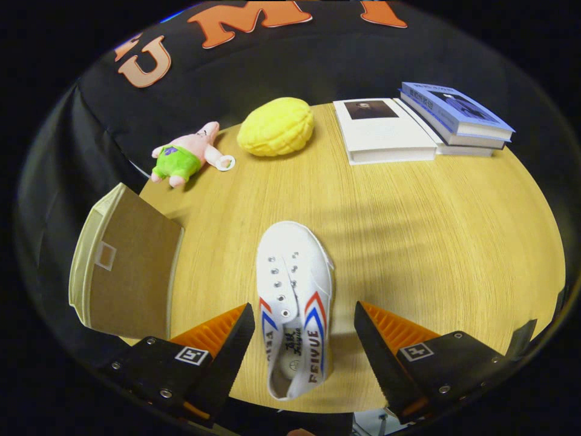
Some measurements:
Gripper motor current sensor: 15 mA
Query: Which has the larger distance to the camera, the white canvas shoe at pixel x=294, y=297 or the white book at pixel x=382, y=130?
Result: The white book
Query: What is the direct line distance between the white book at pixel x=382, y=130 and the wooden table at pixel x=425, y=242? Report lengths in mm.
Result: 258 mm
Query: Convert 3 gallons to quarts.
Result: 12 quarts
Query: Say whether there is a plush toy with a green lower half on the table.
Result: Yes, there is.
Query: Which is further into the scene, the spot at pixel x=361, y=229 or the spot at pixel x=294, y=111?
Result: The spot at pixel x=294, y=111
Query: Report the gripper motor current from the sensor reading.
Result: The gripper motor current is 15 mA.
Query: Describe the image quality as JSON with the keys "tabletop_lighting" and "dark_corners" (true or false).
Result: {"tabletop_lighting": "bright", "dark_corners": true}
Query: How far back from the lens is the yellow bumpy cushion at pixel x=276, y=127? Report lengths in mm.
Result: 345 mm
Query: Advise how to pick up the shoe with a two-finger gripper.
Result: Pinch one side wall at the opening and lift gently.
